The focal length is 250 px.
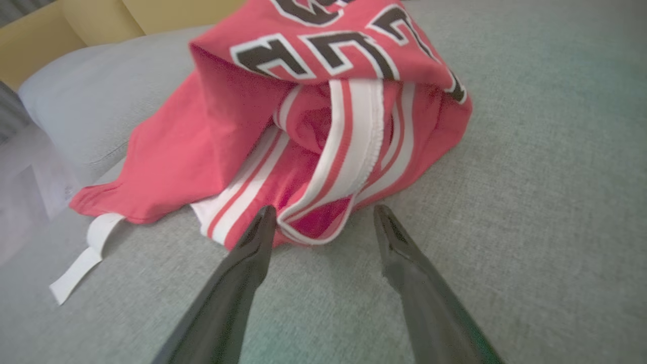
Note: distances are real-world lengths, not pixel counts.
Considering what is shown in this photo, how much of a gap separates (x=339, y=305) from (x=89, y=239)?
0.18 meters

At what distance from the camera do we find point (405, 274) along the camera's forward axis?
3.05 inches

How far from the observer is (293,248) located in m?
0.13

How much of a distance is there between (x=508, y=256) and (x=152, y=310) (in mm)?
172

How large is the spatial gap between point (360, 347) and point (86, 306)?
16.0 centimetres

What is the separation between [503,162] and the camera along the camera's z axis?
0.13 m

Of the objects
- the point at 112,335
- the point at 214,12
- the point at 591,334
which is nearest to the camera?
the point at 591,334

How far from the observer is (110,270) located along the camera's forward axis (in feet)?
0.49

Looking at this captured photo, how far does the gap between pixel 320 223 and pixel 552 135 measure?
143 millimetres

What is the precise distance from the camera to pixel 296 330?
102 mm

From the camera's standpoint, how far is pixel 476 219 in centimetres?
11.6

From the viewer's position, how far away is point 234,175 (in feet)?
0.49

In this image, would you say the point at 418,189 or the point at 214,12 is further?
the point at 214,12

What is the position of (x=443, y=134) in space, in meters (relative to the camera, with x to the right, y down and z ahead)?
(0.067, -0.033, 0.137)

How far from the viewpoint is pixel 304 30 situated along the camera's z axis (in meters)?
0.10

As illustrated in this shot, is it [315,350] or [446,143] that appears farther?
[446,143]

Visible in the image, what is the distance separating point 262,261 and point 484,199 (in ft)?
0.36

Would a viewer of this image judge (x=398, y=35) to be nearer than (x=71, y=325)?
Yes

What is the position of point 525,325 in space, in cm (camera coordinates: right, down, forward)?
(7.5, 5.0, 8.8)

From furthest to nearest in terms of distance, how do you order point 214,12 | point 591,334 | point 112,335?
point 214,12 > point 112,335 > point 591,334

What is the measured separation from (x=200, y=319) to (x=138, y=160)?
175 millimetres

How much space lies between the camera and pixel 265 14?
0.10 meters

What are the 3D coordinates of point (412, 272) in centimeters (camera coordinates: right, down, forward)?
(2.7, 2.4, 7.4)
